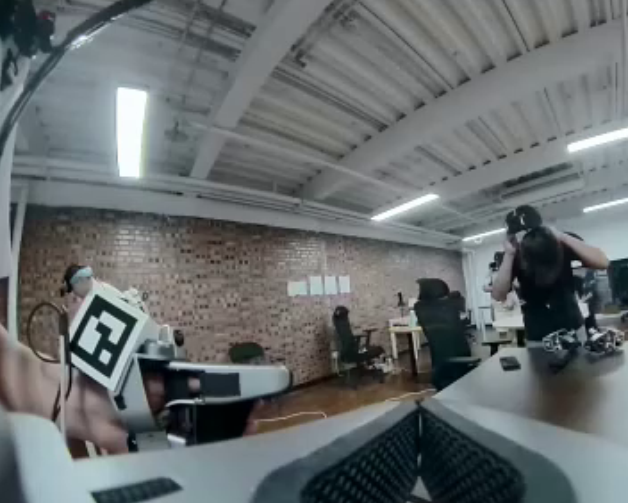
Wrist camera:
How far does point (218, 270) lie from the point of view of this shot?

Estimated at 3.725 metres.

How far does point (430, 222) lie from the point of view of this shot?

Estimated at 5.432 metres.

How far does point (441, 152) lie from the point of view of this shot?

Estimated at 3.233 metres.

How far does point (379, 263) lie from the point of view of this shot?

Estimated at 5.250 metres.

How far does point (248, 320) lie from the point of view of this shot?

Estimated at 3.761 metres.

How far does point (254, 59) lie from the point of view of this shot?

Estimated at 1.649 metres.

